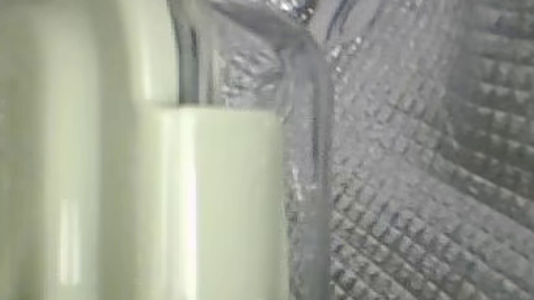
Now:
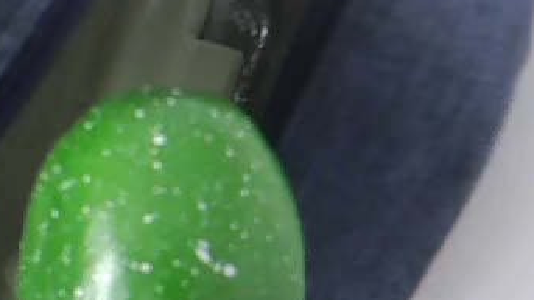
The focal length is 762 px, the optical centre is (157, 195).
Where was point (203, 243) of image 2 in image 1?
moved
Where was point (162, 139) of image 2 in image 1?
moved
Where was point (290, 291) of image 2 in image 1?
moved
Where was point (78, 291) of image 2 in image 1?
moved
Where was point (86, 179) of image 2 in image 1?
moved
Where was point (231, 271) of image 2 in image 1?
moved
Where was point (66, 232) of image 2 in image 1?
moved
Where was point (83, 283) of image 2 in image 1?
moved
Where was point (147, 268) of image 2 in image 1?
moved
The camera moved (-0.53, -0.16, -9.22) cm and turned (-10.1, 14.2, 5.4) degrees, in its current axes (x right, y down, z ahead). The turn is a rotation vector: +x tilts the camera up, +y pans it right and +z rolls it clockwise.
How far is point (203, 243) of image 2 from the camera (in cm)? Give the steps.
In image 1: it moved, so can't triangulate
Depth ≈ 8.9 cm
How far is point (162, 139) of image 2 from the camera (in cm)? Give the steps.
In image 1: it moved, so can't triangulate
Depth ≈ 9.4 cm
